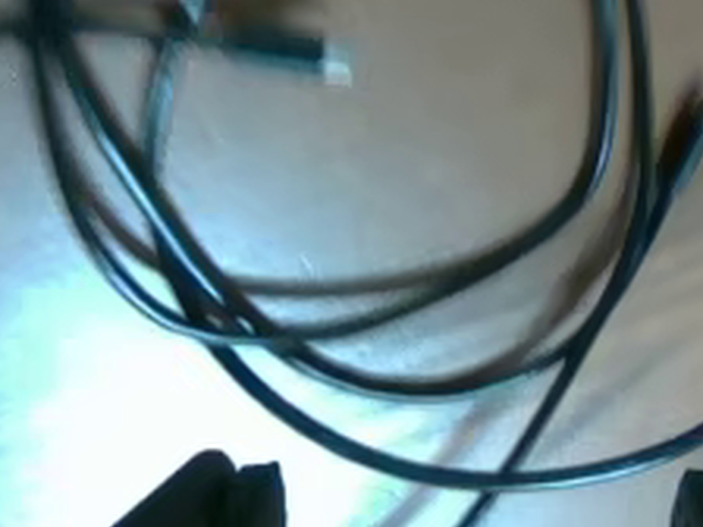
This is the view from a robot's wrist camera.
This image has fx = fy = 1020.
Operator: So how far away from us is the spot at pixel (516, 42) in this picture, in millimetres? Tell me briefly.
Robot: About 258 mm from the camera.
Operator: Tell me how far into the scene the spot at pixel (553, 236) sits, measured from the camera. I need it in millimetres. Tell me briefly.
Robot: That's 279 mm.
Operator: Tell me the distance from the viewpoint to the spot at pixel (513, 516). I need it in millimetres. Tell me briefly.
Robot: It's about 303 mm away.
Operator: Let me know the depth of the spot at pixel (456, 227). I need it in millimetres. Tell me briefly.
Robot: Approximately 269 mm.
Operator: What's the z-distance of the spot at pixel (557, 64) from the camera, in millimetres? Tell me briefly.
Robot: About 263 mm.
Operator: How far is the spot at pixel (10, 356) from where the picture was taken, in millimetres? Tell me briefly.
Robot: 247 mm, roughly.
